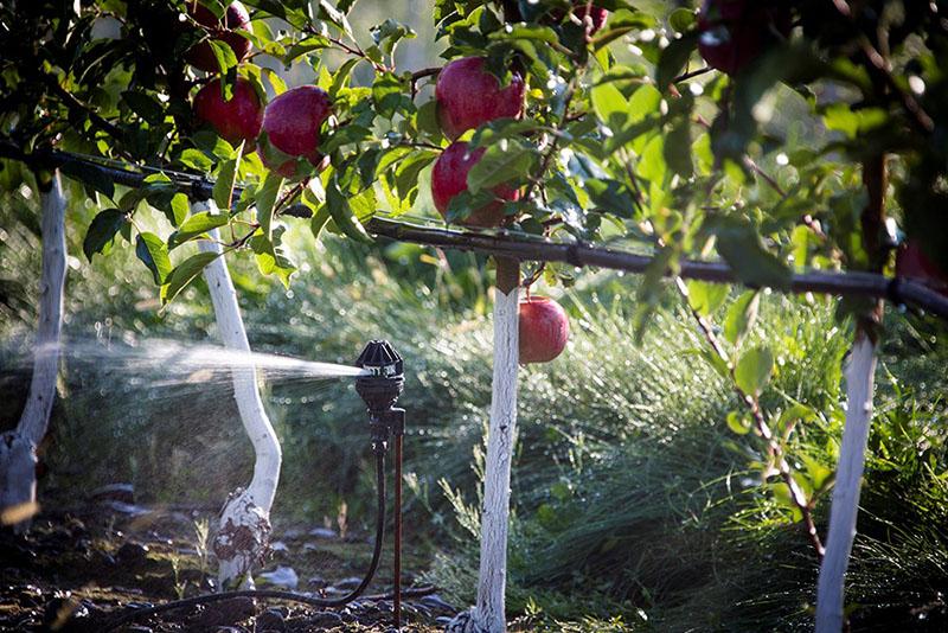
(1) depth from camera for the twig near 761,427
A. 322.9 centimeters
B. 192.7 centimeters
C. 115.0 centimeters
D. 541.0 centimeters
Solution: C
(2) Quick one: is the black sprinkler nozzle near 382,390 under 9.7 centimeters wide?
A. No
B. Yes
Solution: B
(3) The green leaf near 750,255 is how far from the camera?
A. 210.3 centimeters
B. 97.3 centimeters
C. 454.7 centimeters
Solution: B
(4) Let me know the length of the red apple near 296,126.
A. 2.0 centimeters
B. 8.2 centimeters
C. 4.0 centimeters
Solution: B
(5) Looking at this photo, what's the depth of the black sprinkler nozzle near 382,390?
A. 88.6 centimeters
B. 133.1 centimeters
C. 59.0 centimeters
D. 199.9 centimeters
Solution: B
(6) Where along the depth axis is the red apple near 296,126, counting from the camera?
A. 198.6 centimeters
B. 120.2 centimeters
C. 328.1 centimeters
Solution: B
